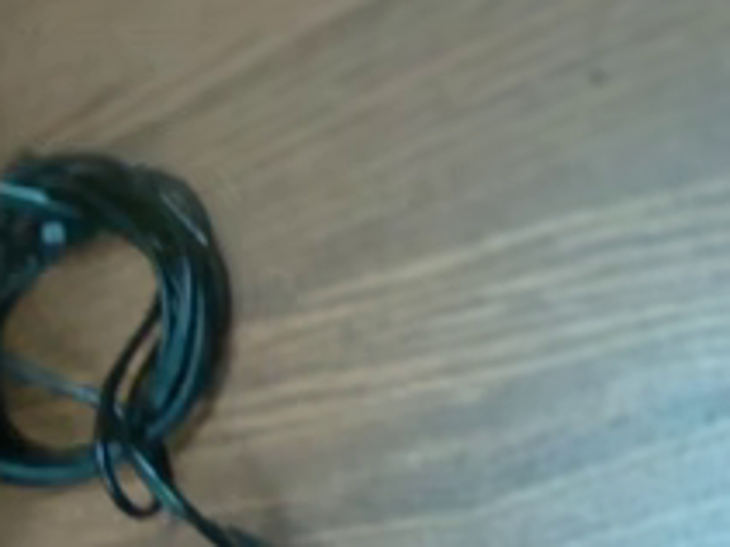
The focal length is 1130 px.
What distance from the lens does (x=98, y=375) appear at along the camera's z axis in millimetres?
450

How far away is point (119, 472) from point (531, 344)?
0.17 meters

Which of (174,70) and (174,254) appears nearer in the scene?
(174,254)

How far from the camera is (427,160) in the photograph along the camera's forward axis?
41.9cm

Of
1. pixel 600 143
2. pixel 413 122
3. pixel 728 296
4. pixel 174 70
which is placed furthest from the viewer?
pixel 174 70

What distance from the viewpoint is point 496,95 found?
16.37 inches

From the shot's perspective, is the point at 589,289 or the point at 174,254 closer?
the point at 589,289

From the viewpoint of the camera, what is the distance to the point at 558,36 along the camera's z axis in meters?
0.41

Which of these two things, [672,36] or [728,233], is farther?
[672,36]

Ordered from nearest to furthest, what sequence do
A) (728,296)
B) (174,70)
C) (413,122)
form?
1. (728,296)
2. (413,122)
3. (174,70)

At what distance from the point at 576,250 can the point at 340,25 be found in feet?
0.46

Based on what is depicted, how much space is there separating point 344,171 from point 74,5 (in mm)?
167

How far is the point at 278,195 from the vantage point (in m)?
0.44

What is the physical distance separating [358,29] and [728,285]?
179 millimetres

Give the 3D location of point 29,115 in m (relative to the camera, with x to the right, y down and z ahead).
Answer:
(-0.147, -0.069, 0.505)

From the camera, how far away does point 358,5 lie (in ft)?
1.48

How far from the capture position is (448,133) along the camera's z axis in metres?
0.42

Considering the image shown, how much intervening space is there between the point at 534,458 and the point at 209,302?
0.447 feet

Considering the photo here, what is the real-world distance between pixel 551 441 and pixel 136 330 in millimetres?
170

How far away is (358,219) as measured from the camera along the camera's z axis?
0.42 metres

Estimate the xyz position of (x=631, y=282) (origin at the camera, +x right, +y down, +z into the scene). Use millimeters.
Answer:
(90, 3, 375)

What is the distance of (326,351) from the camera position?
1.354ft

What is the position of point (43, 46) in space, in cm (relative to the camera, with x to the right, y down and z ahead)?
(-14.3, -10.1, 51.4)
